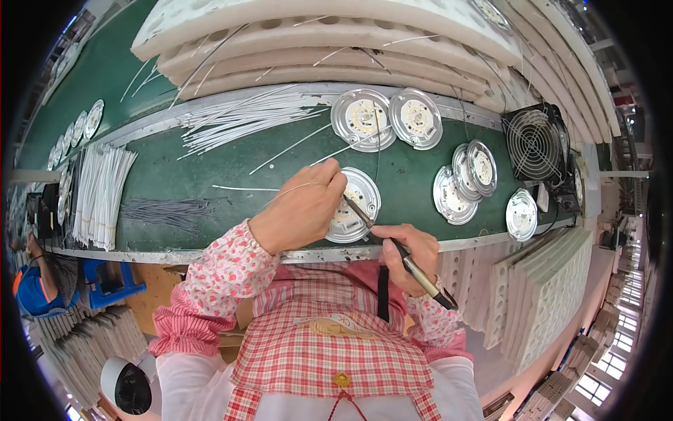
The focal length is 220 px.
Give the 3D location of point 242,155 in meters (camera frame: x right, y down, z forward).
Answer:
(-0.137, -0.095, 0.287)

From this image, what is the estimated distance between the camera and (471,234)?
0.352 metres

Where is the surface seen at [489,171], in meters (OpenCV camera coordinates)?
(0.299, -0.095, 0.335)

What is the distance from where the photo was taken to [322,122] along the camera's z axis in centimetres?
29.8

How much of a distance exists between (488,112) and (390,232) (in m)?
0.367

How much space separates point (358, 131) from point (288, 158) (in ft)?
0.365

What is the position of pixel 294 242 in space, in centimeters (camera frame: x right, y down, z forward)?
(-4.8, 2.6, 24.8)

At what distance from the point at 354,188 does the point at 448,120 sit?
225 mm

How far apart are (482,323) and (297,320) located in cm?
76.0

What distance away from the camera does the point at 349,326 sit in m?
0.280

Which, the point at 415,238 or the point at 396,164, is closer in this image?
the point at 415,238

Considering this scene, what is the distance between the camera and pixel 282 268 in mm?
417

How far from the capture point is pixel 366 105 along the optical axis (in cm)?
29.8

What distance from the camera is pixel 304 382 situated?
0.165 metres

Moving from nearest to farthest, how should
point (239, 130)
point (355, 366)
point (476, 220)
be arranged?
point (355, 366), point (239, 130), point (476, 220)

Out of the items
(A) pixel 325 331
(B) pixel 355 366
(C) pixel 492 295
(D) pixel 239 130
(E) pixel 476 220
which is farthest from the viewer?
(C) pixel 492 295

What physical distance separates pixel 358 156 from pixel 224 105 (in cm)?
22.8

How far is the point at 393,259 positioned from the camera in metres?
0.240

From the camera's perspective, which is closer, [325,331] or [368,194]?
[325,331]

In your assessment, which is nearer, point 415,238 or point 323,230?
point 415,238

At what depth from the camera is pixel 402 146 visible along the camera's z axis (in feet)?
1.038

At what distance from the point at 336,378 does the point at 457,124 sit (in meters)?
0.439

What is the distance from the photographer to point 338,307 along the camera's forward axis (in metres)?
0.342
